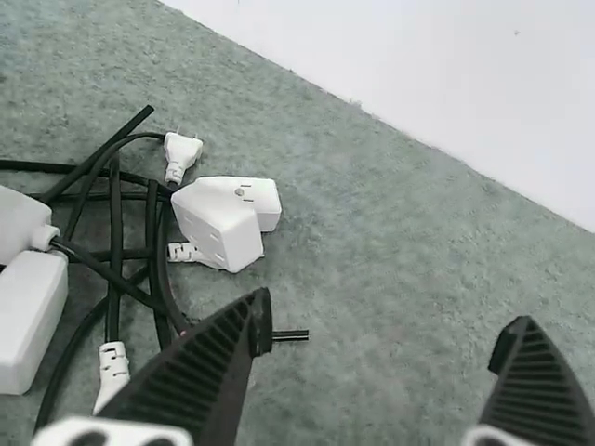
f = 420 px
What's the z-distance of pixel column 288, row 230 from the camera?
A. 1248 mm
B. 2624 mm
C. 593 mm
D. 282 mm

D

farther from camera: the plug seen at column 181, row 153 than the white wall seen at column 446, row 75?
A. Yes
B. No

B

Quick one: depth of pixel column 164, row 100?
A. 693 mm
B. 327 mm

B

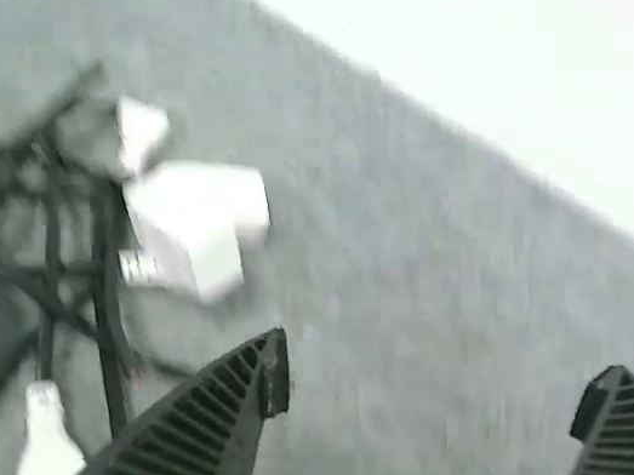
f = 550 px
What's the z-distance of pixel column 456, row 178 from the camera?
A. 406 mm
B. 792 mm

A

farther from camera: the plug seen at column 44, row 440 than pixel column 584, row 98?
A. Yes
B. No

B

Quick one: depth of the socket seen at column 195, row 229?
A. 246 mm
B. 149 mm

A

